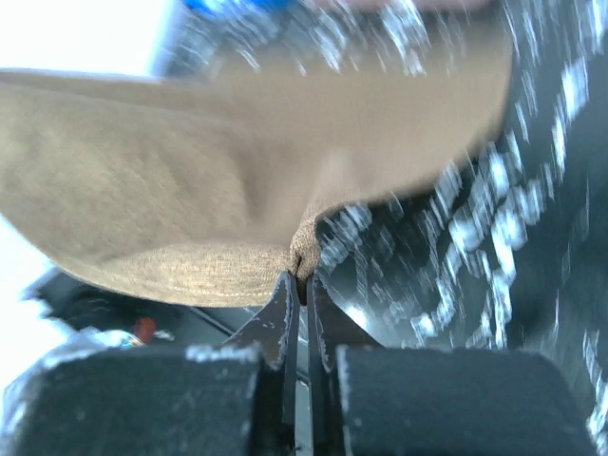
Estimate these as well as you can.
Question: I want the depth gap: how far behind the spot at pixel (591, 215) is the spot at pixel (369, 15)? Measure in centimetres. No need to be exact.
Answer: Approx. 19 cm

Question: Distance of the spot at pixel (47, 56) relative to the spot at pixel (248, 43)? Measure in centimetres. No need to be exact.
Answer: Approx. 35 cm

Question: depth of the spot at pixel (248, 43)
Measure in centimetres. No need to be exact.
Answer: Approx. 65 cm

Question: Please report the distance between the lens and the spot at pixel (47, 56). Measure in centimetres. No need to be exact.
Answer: Approx. 65 cm

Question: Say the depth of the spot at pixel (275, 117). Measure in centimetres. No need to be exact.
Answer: Approx. 50 cm

